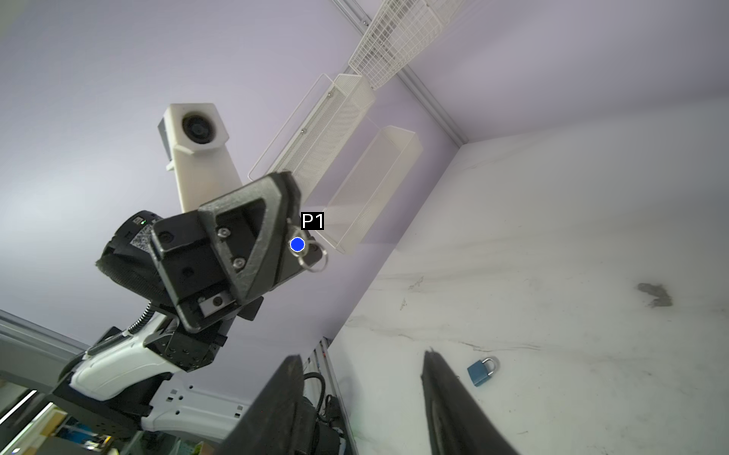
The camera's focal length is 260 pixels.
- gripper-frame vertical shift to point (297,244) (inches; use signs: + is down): -0.4
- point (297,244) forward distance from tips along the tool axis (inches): 2.4
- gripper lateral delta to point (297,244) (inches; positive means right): -1.3
